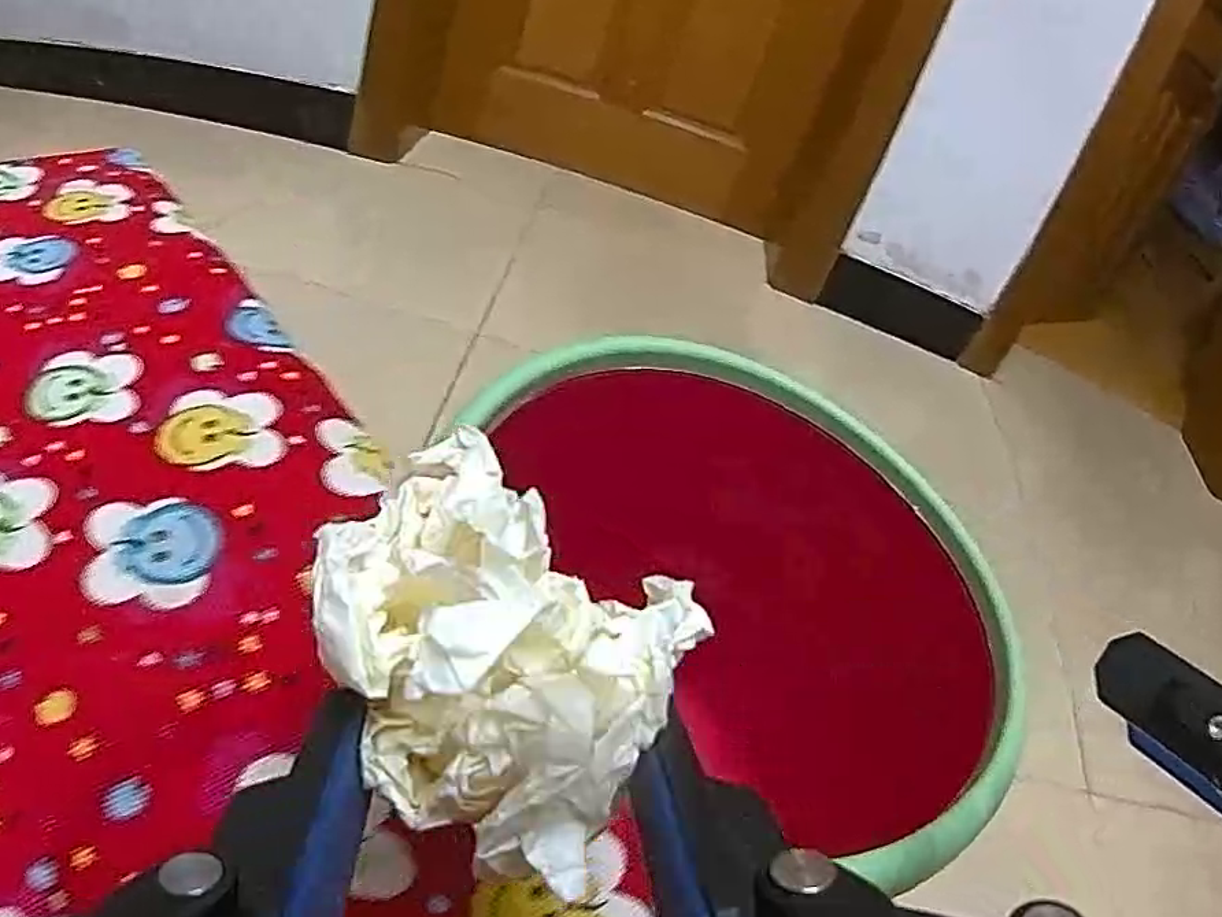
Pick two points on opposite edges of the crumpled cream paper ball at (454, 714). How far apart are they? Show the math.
Physical span ≈ 3.7 cm
Endpoints: (389, 805), (559, 571)
Apparent span = √((559 − 389)² + (805 − 571)²) = 289 px
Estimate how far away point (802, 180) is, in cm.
155.3
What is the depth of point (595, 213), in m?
1.621
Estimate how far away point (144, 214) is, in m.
0.317
